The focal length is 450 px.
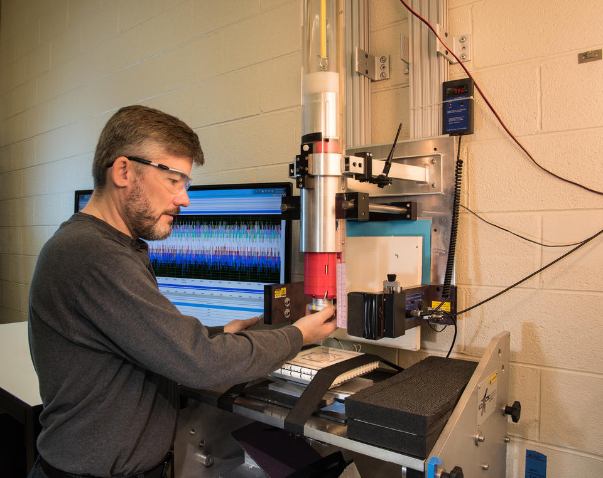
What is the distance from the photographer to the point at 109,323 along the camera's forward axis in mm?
873

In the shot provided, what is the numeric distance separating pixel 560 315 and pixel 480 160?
454 mm

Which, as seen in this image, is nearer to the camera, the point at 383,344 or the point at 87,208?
the point at 87,208

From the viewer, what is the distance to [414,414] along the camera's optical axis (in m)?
0.76

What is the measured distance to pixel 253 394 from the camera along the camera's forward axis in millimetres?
1077

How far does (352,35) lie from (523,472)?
135 cm

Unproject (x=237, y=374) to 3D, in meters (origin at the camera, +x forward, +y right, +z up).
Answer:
(0.92, -0.13, -0.28)

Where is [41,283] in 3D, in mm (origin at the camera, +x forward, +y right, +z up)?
(930, -537, -91)

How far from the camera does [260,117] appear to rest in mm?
1761

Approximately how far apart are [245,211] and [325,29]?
2.22 ft

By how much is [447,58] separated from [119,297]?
1.06m

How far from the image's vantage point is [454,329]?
50.4 inches

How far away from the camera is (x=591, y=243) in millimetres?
1095

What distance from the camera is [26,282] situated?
3051 millimetres

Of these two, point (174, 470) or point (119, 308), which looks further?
point (174, 470)

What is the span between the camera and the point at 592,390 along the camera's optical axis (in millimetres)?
1100

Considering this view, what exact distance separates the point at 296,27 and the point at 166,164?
0.90 metres

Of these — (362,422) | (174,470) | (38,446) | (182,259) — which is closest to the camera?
(362,422)

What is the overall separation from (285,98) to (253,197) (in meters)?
0.41

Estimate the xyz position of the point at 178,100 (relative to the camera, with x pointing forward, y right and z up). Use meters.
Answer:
(2.06, -0.56, 0.63)

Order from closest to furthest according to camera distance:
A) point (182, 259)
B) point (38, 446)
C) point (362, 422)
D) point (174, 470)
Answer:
point (362, 422) → point (38, 446) → point (174, 470) → point (182, 259)

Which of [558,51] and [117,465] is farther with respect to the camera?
[558,51]

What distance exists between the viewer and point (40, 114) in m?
2.95
